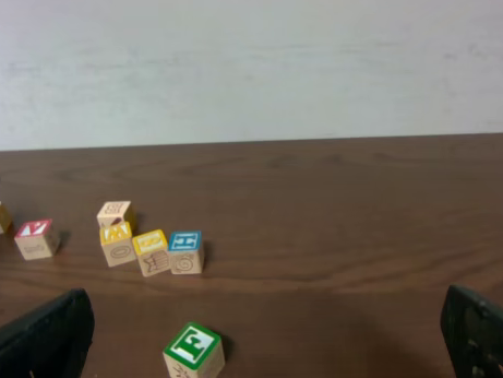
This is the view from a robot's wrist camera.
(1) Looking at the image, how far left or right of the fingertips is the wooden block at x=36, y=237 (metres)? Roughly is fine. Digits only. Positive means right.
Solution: -0.23
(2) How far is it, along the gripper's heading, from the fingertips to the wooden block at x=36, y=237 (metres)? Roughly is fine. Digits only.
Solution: 0.24
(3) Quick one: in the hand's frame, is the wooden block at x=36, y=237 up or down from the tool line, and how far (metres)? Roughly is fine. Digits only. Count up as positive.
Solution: -0.13
